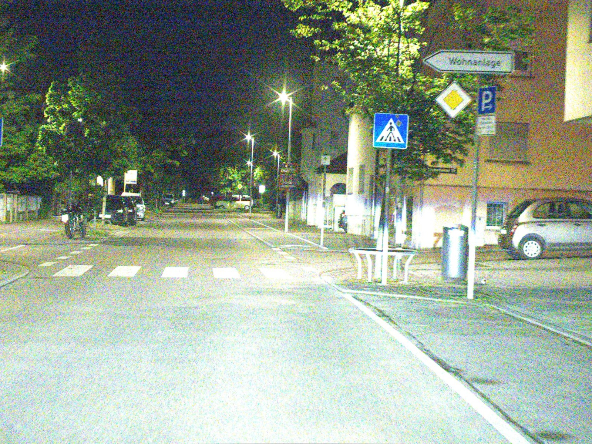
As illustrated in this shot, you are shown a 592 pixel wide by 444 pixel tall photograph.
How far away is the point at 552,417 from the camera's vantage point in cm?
909

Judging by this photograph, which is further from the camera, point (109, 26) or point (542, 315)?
point (109, 26)

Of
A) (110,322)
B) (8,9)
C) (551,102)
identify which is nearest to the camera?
(110,322)

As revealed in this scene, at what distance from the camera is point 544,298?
1987cm

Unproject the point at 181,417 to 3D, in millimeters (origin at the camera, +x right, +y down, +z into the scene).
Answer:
(-793, 1347, 8798)

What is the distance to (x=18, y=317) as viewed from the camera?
1559 centimetres

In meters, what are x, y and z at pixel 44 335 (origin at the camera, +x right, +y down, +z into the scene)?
(-2.73, 1.22, 13.75)

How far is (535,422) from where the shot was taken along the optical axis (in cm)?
891

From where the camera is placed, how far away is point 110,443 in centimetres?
783

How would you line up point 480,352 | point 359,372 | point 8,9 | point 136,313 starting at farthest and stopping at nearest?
point 8,9
point 136,313
point 480,352
point 359,372

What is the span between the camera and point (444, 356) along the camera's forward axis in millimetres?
12465

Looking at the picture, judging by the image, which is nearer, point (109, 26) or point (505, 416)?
point (505, 416)

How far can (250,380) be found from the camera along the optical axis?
34.8 feet

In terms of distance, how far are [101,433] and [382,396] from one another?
2598 mm

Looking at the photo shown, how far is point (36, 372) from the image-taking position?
10.8 meters

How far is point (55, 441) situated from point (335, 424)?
1.93 metres

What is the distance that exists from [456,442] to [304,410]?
4.60 ft

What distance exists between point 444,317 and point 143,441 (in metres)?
9.44

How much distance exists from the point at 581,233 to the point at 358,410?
73.6ft

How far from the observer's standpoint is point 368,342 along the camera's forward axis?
13715 mm

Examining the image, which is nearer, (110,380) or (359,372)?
(110,380)

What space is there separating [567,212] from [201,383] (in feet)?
74.0

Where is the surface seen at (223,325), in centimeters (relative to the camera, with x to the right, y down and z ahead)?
(-86, 122, 1508)
